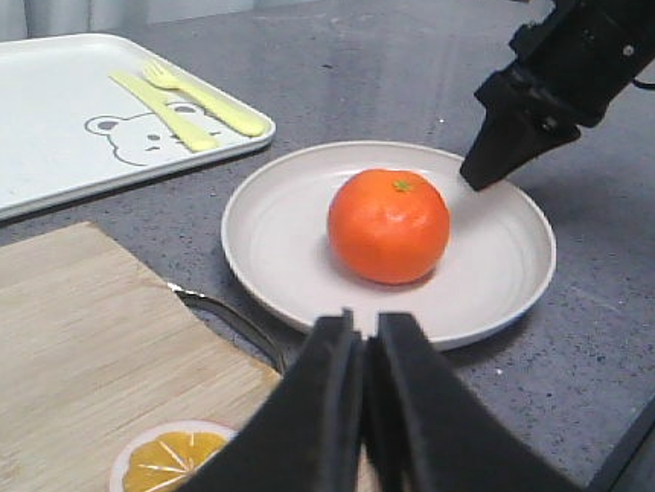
range to the spot at (281, 136) (centimetres): 62
the spot at (367, 29)-the spot at (392, 204) closer to camera: spot at (392, 204)
the spot at (492, 277) range from camera (centimetres): 46
the spot at (367, 288) z distance from camera (centimetres): 44
distance camera to the spot at (541, 482) (centimetres): 7
the spot at (226, 54) observed depth (centimetres): 77
